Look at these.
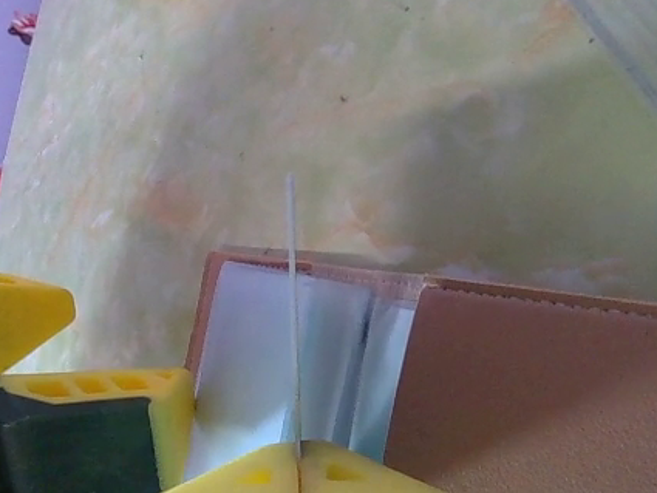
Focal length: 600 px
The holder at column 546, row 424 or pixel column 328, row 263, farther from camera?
pixel column 328, row 263

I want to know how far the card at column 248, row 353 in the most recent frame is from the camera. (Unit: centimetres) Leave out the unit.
16.9

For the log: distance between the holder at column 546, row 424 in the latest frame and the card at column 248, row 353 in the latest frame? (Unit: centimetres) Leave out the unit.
8.7

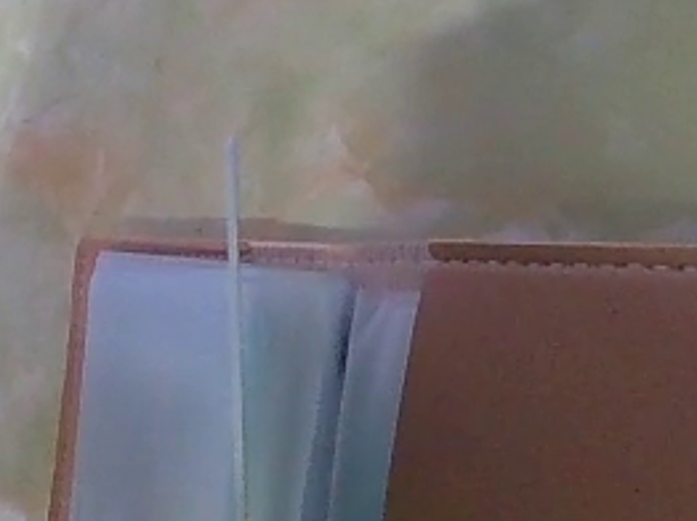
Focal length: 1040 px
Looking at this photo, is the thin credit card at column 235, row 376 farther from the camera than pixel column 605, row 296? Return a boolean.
True

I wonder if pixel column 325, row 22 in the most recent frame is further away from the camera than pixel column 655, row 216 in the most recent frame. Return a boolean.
True

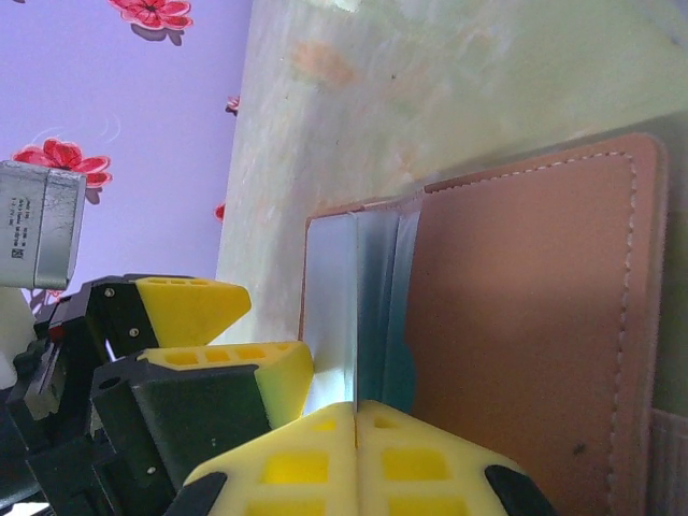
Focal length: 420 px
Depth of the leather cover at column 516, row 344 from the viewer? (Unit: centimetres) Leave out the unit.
8.4

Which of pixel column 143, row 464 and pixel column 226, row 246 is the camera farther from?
pixel column 226, row 246

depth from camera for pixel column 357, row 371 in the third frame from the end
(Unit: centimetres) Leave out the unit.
13.8

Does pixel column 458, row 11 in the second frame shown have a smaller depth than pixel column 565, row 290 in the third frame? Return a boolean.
False

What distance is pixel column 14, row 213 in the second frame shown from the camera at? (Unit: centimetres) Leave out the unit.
25.8

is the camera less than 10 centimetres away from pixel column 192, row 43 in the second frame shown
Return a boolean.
False

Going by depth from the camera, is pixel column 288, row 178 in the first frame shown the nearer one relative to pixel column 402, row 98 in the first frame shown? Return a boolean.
False

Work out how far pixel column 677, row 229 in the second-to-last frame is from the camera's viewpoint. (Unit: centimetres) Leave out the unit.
11.5

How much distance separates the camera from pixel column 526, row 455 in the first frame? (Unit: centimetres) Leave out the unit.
10.7

